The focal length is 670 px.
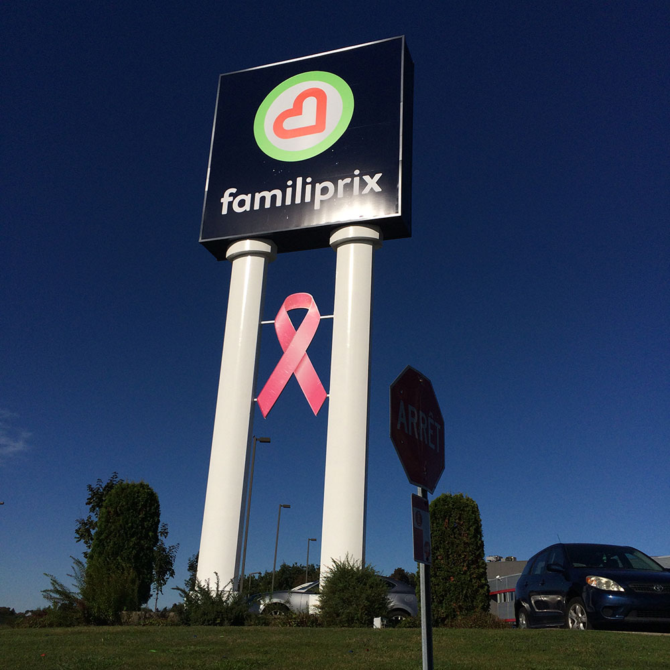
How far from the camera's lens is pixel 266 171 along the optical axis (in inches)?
674

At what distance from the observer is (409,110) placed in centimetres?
1712

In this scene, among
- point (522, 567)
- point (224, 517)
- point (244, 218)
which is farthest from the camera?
point (522, 567)

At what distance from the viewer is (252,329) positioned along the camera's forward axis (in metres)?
16.1

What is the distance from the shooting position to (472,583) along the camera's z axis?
50.0 ft

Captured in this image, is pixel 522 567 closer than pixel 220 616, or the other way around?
pixel 220 616

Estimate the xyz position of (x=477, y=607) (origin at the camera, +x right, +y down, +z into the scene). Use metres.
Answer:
(3.23, 6.19, 15.24)

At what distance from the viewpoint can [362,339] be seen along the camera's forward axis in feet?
48.7

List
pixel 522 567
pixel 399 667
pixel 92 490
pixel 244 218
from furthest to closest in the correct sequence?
pixel 522 567, pixel 92 490, pixel 244 218, pixel 399 667

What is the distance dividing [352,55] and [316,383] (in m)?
8.86

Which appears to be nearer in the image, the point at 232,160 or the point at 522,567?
the point at 232,160

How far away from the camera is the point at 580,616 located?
32.3 ft

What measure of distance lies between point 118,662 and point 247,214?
39.0ft

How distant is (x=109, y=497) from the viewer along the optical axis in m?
15.4

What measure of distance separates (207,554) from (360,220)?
8.14 meters

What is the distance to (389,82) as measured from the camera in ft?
55.4

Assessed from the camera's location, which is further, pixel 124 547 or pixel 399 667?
pixel 124 547

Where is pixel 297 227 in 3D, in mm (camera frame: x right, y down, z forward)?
(-895, -2589, 16156)

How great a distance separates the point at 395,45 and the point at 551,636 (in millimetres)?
14366

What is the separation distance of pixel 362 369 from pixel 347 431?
140 cm

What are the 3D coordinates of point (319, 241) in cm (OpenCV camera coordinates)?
(-37, -232, 1667)

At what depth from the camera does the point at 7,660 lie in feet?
24.3

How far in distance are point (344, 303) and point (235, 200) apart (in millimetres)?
4331
